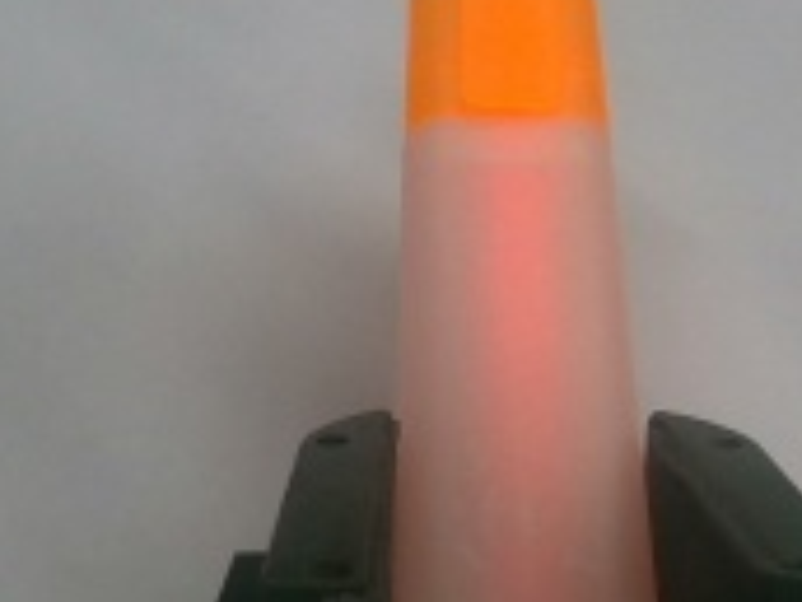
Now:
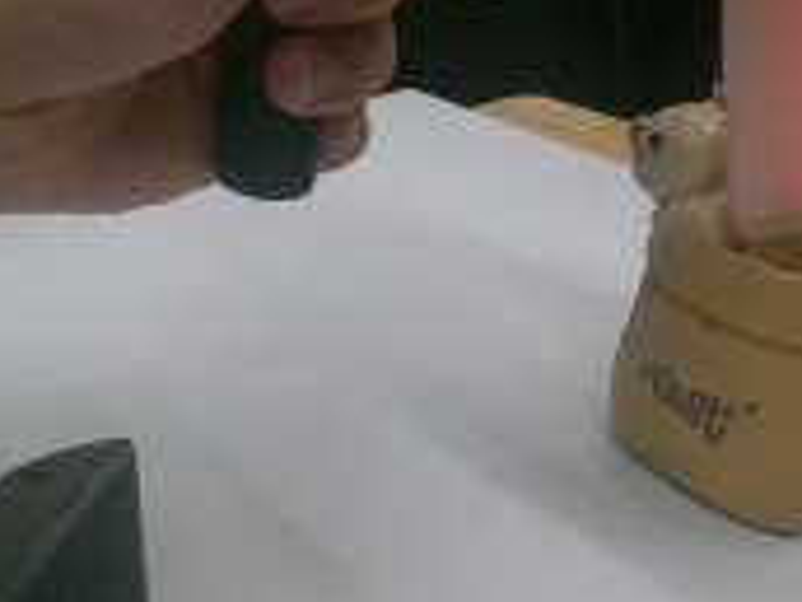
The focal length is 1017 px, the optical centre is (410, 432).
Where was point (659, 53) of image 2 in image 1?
out of view
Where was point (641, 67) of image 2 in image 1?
out of view
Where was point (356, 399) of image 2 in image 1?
[756, 331]
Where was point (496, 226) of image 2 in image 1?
out of view
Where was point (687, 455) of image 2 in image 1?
out of view
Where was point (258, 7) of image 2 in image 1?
out of view
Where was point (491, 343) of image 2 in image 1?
out of view
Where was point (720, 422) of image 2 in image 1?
out of view
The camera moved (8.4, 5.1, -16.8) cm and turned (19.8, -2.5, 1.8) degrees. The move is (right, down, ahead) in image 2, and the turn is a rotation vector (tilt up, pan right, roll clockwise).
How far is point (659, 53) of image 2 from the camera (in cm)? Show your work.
Match in image 1: out of view, so can't triangulate
Depth by eye: about 143.2 cm
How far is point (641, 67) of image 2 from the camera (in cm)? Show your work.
Match in image 1: out of view, so can't triangulate
Depth by eye: about 143.2 cm
